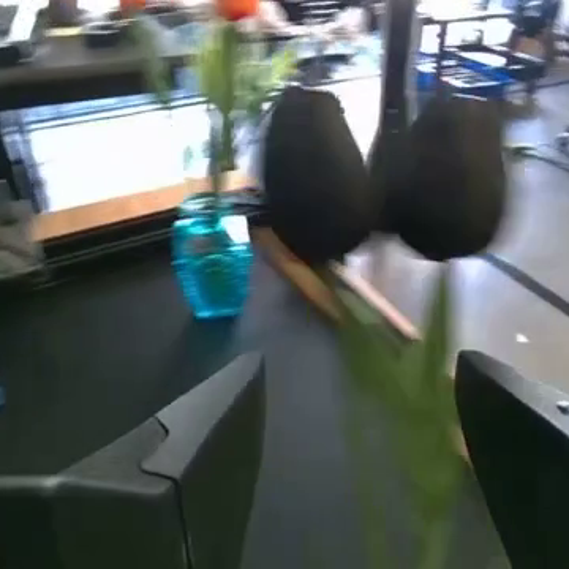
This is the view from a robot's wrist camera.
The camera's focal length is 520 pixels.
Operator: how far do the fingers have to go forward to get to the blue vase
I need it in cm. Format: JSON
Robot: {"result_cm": 38.5}
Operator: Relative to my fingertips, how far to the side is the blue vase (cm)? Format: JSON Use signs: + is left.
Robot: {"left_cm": 11.5}
